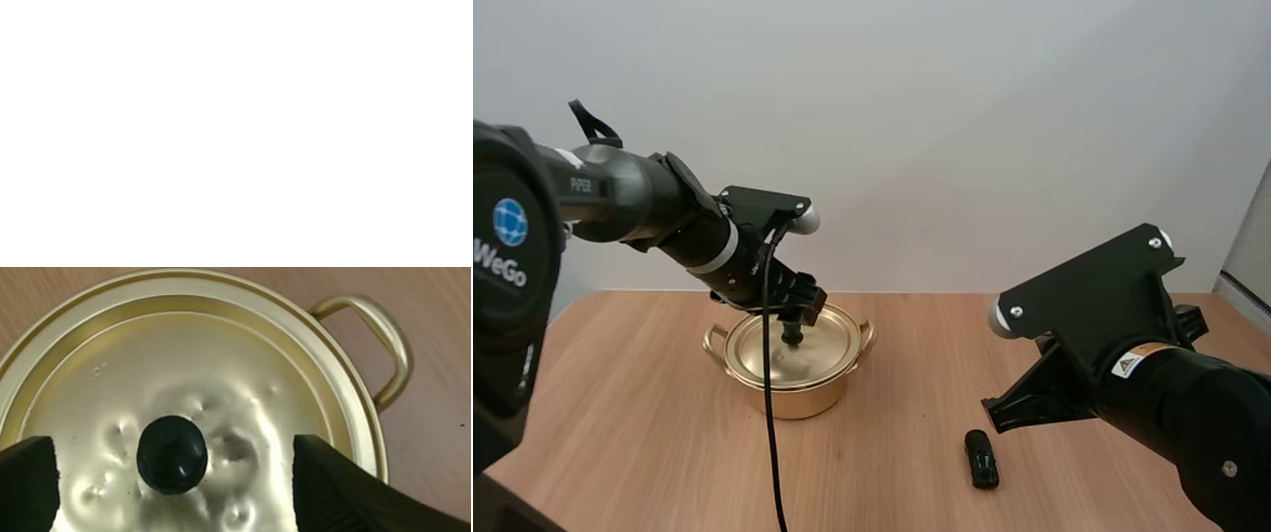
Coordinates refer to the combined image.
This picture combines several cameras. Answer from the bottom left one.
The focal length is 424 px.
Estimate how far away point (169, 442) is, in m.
0.158
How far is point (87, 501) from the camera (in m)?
0.164
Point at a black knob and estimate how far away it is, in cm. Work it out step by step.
Position in the image: (170, 455)
Opposite edges: (172, 415), (172, 494)
Apparent size = 494 - 415 = 79 px
Real size ≈ 3.0 cm
Depth = focal length · real size / apparent size = 424 · 3.0 / 79 = 16.1 cm
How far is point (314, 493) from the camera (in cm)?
9.8
